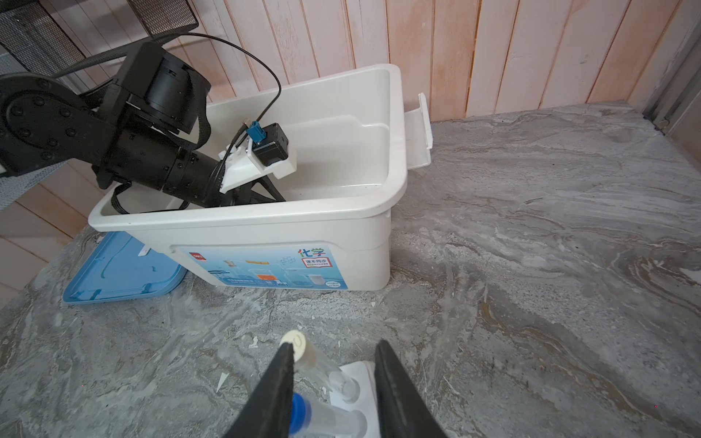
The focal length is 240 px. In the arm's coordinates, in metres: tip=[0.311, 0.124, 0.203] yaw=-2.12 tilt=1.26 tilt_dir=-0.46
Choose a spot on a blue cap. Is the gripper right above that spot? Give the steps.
Blue cap: at (301, 409)
Spot straight below the gripper: (386, 423)
Offset right in the picture ≈ -0.001 m
Offset up in the picture ≈ -0.019 m (measured parallel to the ground, though from here the point appears above the landing spot)
Picture right, in the arm's axes = (cos(yaw), sin(yaw)) = (cos(-2.12), sin(-2.12)) = (-0.522, -0.853)
Picture up, in the arm's axes = (-sin(yaw), cos(yaw)) = (0.853, -0.522)
Move = offset right × picture right + offset up × picture up = -0.001 × (-0.522, -0.853) + (-0.019) × (0.853, -0.522) = (-0.016, 0.011) m
Goal = tip + move = (0.311, 0.124) + (-0.016, 0.011) = (0.295, 0.135) m
Distance to move = √((-0.016)² + 0.011²) = 0.019 m
Lined up (within 0.02 m)? 0.019 < 0.02, so yes
